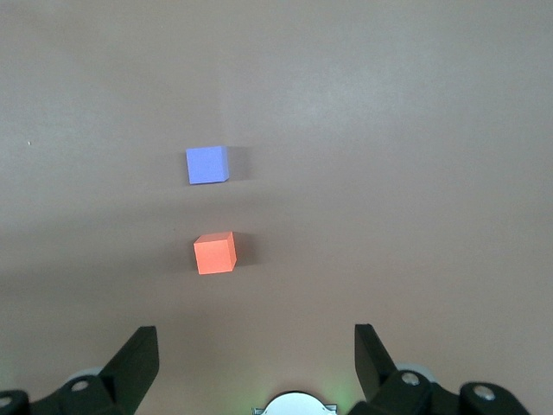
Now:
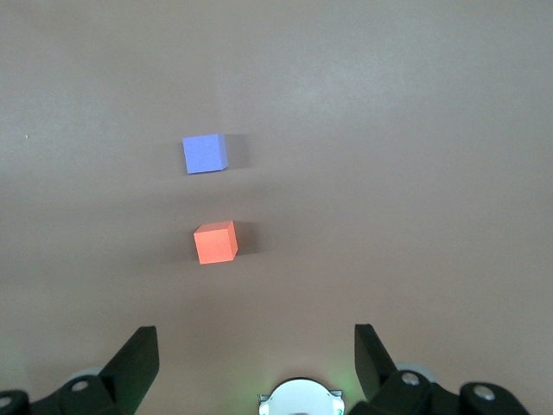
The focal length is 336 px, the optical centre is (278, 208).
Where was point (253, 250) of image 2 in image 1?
[252, 261]
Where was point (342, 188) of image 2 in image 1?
[341, 201]
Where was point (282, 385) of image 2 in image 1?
[276, 398]
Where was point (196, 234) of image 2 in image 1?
[196, 244]
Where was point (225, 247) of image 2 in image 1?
[225, 258]
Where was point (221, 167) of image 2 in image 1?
[223, 178]
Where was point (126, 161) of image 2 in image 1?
[128, 170]
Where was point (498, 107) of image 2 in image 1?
[493, 127]
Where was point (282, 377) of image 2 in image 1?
[276, 390]
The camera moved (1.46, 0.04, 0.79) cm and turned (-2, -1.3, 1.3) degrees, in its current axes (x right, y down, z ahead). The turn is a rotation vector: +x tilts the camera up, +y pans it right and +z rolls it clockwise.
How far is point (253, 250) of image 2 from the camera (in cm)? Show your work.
Match in image 1: (252, 261)
Lens distortion: small
With the camera's turn undone = (252, 261) rotated by (2, 1.3, -1.3) degrees = (261, 249)
Shift in x = 261 − 253 = 8 px, too small to triangulate
Estimated depth ≈ 66.6 cm
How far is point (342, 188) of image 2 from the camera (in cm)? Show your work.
Match in image 1: (341, 201)
Lens distortion: small
With the camera's turn undone = (341, 201) rotated by (2, 1.3, -1.3) degrees = (349, 188)
Shift in x = 349 − 342 = 7 px, too small to triangulate
Estimated depth ≈ 63.2 cm
